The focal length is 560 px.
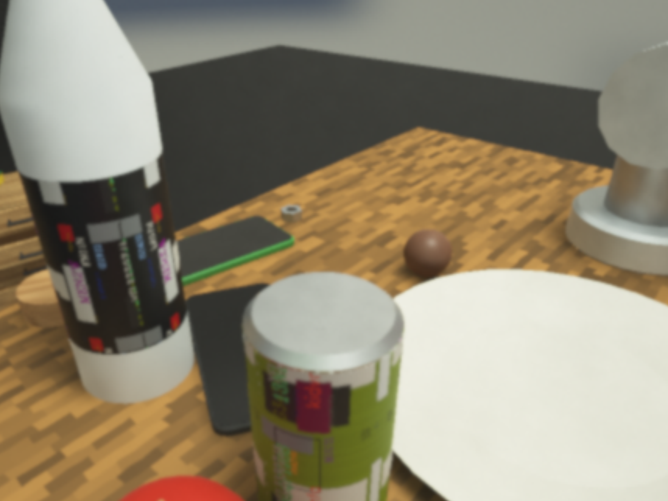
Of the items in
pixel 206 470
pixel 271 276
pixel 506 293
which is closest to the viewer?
pixel 206 470

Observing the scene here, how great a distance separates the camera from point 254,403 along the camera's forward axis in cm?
22.9

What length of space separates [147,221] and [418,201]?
371 mm

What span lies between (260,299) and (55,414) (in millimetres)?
193

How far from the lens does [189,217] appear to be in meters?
2.49

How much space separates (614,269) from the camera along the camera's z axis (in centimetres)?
49.6

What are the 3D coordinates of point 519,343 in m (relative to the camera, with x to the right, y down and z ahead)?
(0.129, 0.065, 0.399)

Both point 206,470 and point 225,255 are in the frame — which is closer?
point 206,470

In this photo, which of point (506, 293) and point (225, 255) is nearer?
point (506, 293)

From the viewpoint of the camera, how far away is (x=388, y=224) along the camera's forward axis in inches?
22.31

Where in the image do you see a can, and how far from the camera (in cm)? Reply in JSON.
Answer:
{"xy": [323, 406], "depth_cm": 20.8}

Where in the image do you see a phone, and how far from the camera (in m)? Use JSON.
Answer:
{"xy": [229, 248], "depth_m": 0.505}

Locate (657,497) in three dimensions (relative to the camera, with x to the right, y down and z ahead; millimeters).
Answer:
(162, 124, 287)

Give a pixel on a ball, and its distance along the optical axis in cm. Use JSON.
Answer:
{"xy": [427, 252], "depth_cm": 45.7}

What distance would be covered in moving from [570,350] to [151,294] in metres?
0.28

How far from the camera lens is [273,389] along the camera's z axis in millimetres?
212

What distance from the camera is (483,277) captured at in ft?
1.48

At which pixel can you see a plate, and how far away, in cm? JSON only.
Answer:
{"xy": [594, 422], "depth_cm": 33.5}

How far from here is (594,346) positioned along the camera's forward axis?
1.304ft

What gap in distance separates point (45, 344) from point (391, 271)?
0.28 metres

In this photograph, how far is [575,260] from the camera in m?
0.51
